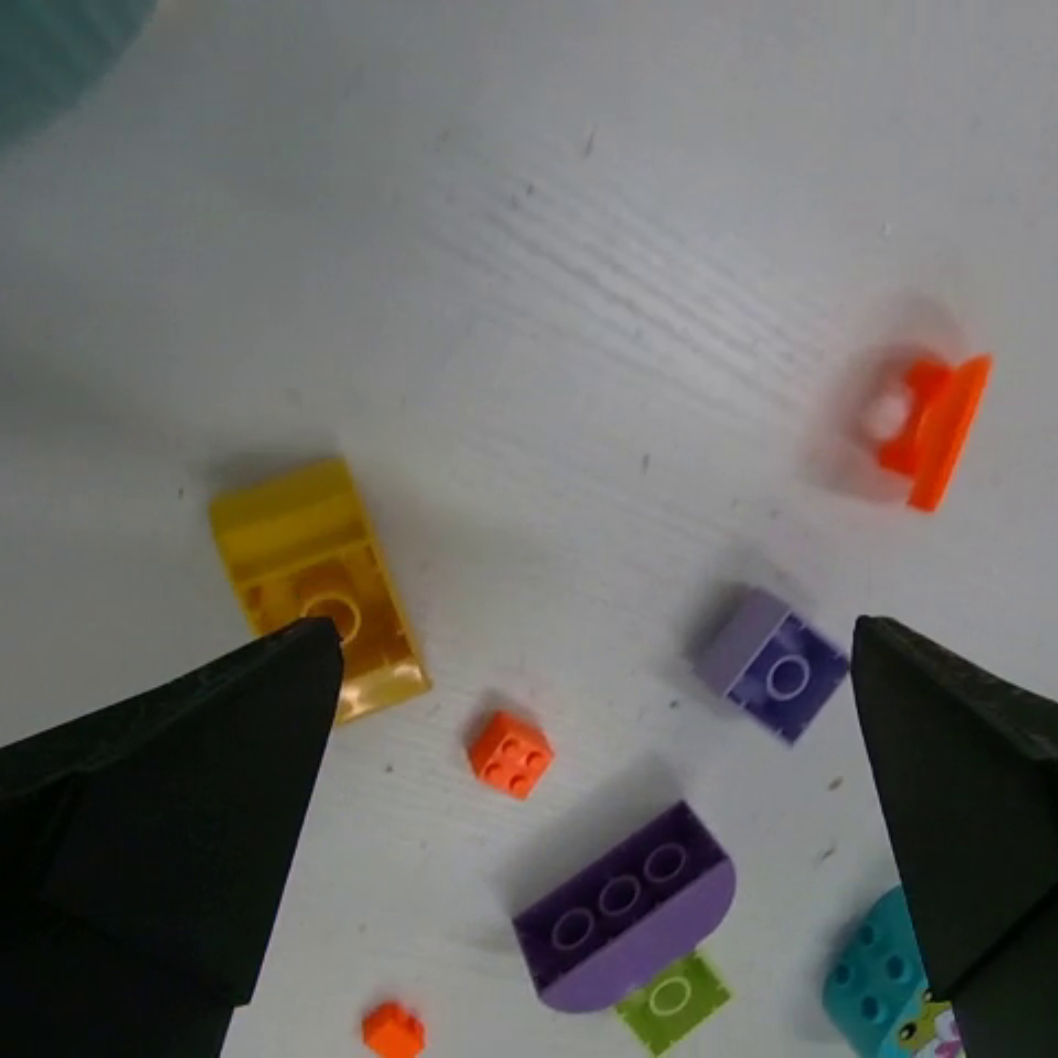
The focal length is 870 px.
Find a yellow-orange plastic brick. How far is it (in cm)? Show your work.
Location: (296, 538)
Opposite edges: (249, 623), (385, 570)
Size in the image = √((385 − 249)² + (623 − 570)²) = 146 px
Physical size ≈ 3.0 cm
Depth = focal length × physical size / size in the image = 870 × 3.0 / 146 = 17.9 cm
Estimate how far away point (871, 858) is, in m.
0.300
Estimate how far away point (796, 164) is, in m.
0.224
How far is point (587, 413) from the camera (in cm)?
22.2
